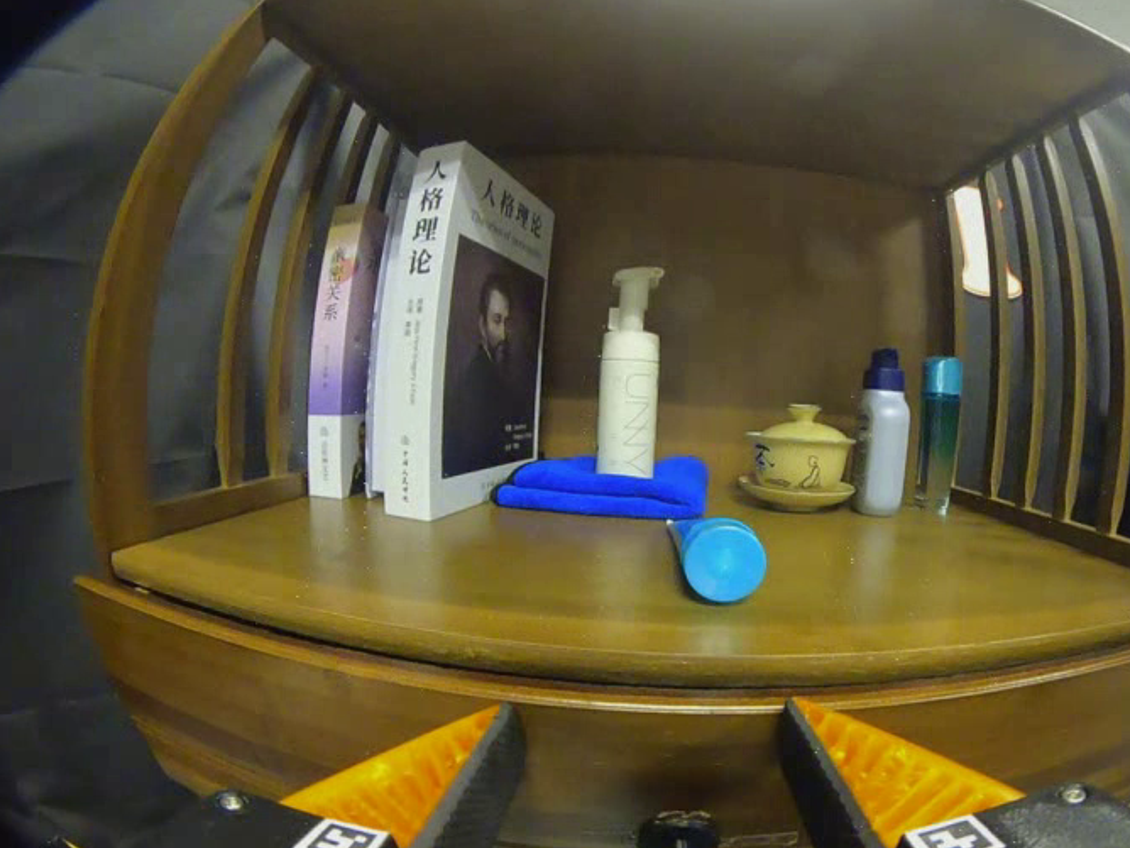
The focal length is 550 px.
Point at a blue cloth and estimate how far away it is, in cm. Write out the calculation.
Location: (562, 484)
Opposite edges: (498, 488), (706, 488)
Apparent span = 706 - 498 = 208 px
Physical span ≈ 14.0 cm
Distance from the camera = focal length × physical span / apparent span = 550 × 14.0 / 208 = 37.0 cm
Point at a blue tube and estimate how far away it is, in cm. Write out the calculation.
Location: (721, 547)
Opposite edges: (680, 564), (764, 556)
Apparent span = √((764 - 680)² + (564 - 556)²) = 84 px
Physical span ≈ 3.2 cm
Distance from the camera = focal length × physical span / apparent span = 550 × 3.2 / 84 = 21.0 cm
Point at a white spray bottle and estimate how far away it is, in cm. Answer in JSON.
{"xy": [630, 344], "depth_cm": 39.3}
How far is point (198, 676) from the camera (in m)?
0.142
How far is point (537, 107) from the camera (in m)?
0.355
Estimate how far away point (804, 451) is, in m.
0.380
